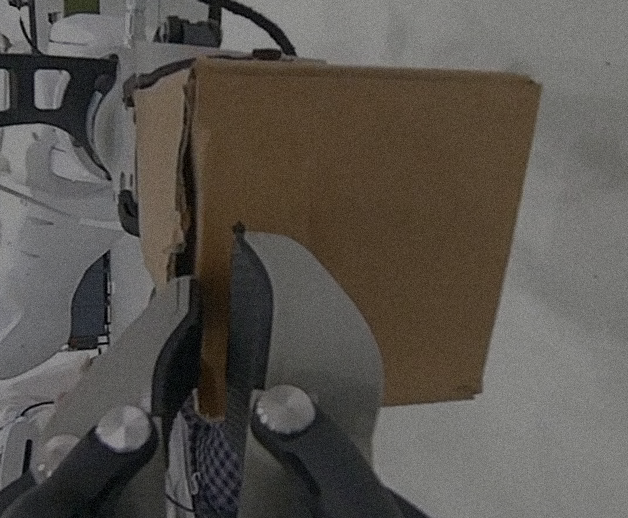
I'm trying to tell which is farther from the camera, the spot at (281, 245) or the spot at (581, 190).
spot at (581, 190)
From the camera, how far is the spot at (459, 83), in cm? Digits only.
12.7
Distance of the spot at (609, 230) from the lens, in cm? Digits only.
22.0
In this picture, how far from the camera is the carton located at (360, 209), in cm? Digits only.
13.0
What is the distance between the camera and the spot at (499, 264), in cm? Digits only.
14.7
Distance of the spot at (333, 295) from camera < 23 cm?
yes
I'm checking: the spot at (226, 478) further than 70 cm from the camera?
yes
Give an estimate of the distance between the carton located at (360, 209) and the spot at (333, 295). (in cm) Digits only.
3.4
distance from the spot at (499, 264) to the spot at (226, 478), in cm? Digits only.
80.1
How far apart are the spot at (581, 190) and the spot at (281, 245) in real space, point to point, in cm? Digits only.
16.5
